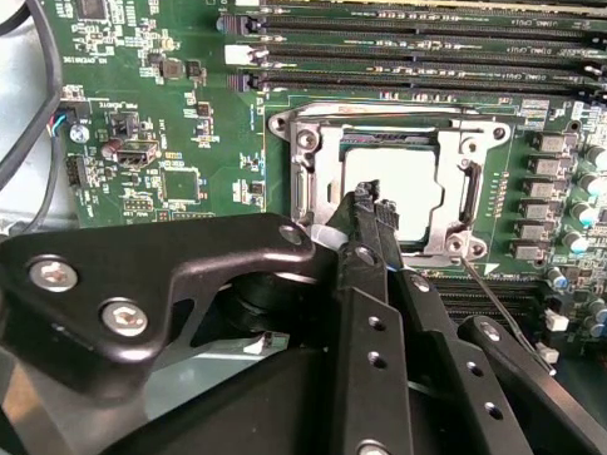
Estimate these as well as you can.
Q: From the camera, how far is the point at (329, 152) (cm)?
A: 21.1
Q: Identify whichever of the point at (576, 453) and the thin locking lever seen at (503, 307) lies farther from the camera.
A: thin locking lever seen at (503, 307)
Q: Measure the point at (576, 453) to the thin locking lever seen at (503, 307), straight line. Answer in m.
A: 0.158
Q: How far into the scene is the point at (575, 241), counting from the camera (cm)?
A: 22.0
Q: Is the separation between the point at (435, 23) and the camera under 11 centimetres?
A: No
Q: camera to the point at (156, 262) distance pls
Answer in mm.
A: 87
